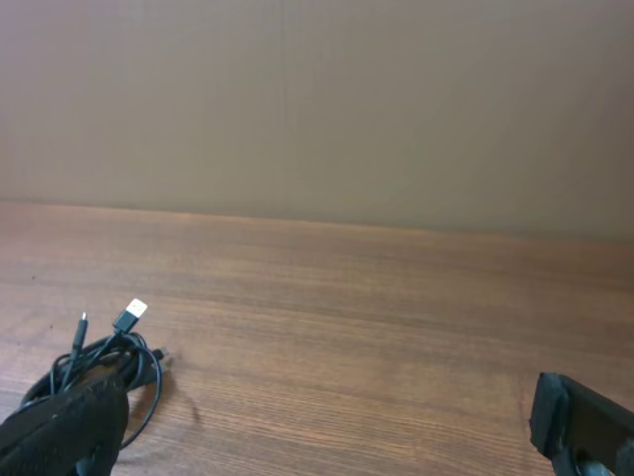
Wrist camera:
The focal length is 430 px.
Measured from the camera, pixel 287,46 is 571 millimetres away.
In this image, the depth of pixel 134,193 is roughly 729 millimetres.
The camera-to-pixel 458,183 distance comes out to 590 millimetres.
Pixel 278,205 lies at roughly 673 millimetres from the camera.
